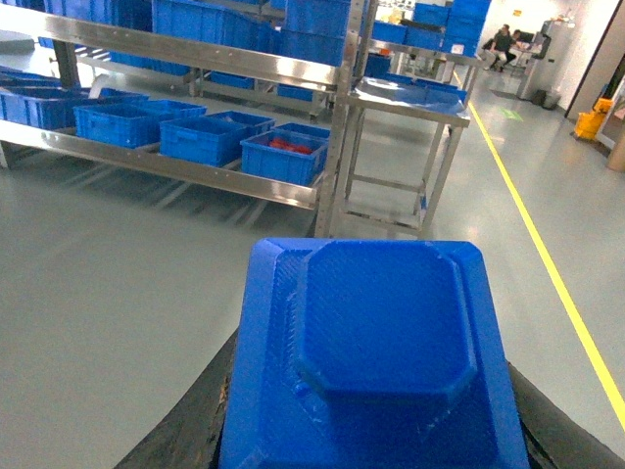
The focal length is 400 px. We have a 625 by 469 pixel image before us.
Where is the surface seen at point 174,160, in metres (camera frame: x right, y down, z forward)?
(-0.670, -0.363, 1.949)

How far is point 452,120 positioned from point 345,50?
1.793 ft

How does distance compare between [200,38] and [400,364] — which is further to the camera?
[200,38]

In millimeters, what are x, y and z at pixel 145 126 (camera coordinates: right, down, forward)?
(-865, -560, 2078)

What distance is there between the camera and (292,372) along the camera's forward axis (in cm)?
6.4

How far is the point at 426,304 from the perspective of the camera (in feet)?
0.215

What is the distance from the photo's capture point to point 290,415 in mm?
61

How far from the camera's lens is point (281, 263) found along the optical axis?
7.3 centimetres

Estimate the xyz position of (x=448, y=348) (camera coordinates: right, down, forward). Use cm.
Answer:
(2.2, 1.8, 6.2)

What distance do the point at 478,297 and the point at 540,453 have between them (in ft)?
0.084

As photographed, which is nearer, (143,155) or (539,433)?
(539,433)

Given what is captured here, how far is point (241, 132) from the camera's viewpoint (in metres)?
2.216

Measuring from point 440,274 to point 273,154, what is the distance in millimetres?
1828

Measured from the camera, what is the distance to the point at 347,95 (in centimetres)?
175.0

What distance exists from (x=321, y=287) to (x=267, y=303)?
0.43 inches

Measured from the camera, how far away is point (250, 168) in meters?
1.908

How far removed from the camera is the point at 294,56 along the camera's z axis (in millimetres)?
2050

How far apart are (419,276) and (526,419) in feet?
0.096

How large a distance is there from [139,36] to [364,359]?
198.7cm

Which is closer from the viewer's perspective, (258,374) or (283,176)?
(258,374)

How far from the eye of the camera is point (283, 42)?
204.5 cm
